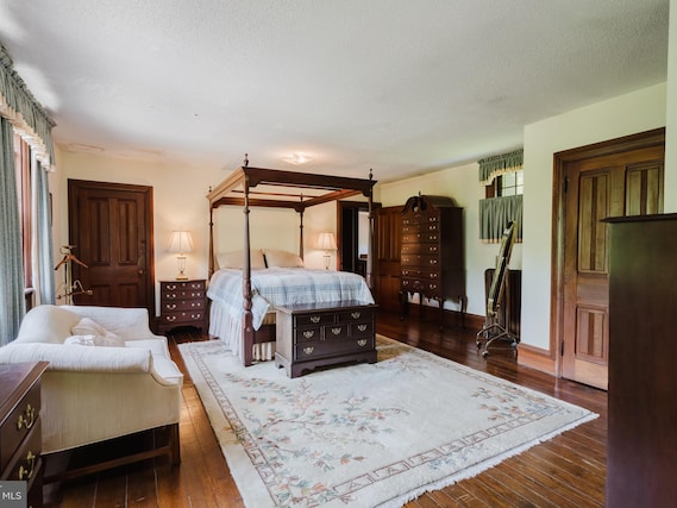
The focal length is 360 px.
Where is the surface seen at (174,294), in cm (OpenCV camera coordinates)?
(-232, 57, 496)

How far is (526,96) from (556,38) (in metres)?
0.89

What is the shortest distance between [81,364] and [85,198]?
13.3 ft

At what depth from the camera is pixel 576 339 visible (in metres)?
3.42

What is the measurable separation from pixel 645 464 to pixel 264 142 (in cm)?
412

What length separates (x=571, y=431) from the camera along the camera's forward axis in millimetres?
2470

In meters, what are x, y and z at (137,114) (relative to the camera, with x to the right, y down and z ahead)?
(-1.91, -1.32, 3.33)

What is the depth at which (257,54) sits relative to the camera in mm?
2317

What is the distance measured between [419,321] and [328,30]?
190 inches

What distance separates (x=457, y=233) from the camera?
564 centimetres

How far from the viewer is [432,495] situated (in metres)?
1.81

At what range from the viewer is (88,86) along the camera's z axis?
274 cm

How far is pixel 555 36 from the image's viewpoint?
7.17 feet

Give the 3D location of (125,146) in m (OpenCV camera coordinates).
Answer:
(-2.69, -1.35, 4.40)

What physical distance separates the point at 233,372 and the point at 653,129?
4135 mm

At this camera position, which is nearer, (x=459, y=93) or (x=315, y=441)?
(x=315, y=441)

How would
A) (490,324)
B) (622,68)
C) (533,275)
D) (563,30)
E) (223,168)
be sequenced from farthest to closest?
(223,168) → (490,324) → (533,275) → (622,68) → (563,30)

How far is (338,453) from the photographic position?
2.14 meters

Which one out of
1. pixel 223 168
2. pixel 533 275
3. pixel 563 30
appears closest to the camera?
pixel 563 30

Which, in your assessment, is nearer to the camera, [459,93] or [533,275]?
[459,93]

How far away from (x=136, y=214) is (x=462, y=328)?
5.12 meters

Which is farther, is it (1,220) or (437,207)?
(437,207)

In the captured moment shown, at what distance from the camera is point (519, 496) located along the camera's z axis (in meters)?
1.82
